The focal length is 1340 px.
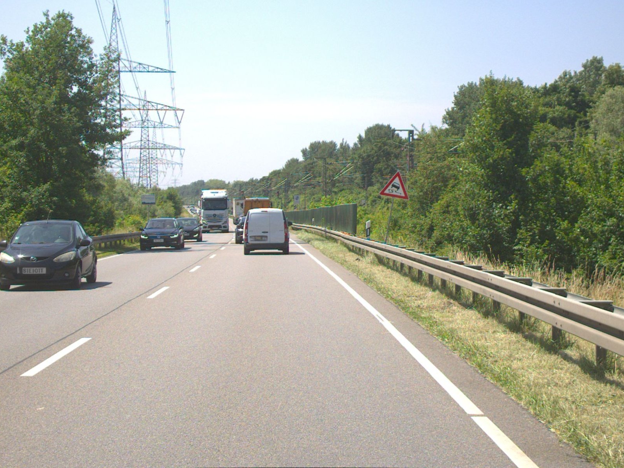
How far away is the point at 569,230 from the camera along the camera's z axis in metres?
37.2

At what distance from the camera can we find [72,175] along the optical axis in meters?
59.8

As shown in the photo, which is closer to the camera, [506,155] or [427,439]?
[427,439]

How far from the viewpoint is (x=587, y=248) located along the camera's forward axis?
3750 cm

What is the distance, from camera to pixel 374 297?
23.2 m

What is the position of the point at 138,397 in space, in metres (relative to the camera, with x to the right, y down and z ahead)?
(-1.41, 1.32, 10.88)

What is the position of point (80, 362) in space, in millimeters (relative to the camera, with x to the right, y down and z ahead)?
(-2329, 1278, 13412)

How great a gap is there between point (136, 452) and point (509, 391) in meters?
4.03

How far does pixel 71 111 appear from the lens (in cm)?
6061

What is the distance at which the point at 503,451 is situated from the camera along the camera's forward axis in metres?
8.46

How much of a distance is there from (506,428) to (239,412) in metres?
2.05

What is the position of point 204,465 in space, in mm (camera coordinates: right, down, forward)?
(-647, 1379, 8016)

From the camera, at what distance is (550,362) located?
42.7 ft

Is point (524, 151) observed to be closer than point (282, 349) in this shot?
No

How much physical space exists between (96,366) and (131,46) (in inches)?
1933

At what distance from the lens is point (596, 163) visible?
37527 millimetres

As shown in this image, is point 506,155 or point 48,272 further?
point 506,155

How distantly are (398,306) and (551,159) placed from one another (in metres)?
17.8

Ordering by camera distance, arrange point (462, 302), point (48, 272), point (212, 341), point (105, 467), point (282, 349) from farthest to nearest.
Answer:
point (48, 272) > point (462, 302) > point (212, 341) > point (282, 349) > point (105, 467)

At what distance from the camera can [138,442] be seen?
343 inches

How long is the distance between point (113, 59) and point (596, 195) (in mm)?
29747

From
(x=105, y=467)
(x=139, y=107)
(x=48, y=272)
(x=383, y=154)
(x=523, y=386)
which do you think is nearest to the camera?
(x=105, y=467)

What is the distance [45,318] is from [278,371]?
753cm
